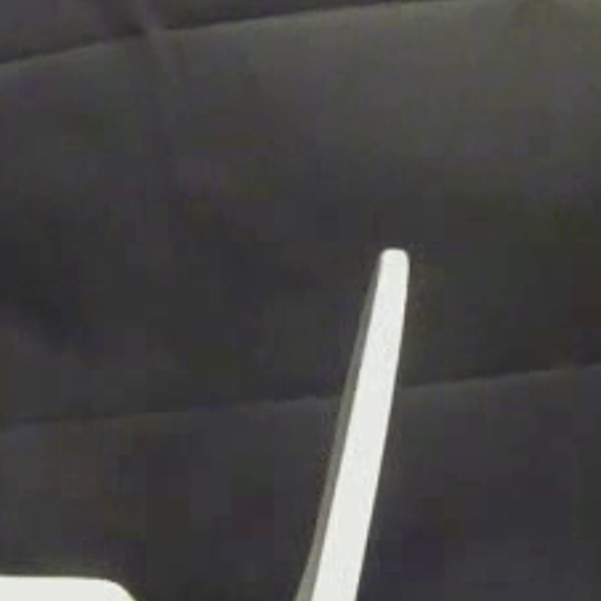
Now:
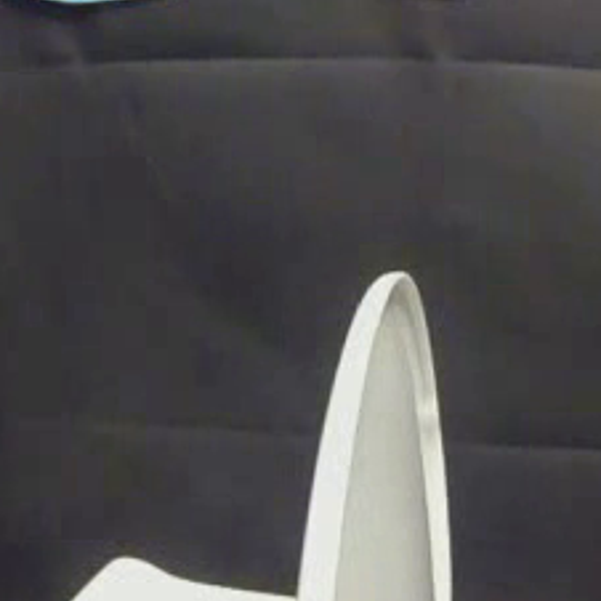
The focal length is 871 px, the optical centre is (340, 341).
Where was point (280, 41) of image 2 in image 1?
[5, 46]
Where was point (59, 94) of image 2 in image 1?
out of view
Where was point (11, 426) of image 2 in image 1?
out of view
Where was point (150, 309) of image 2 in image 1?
out of view
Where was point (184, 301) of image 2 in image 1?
out of view
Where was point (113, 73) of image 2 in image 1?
out of view
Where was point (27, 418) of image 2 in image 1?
out of view
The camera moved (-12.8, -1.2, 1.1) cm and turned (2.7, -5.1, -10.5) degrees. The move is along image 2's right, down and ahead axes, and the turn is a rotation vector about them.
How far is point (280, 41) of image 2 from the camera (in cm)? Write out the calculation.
Match in image 1: (5, 46)
Lens distortion: too large to triangulate
Estimated depth ≈ 70.8 cm
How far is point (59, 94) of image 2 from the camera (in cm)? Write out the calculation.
Match in image 1: out of view, so can't triangulate
Estimated depth ≈ 74.6 cm
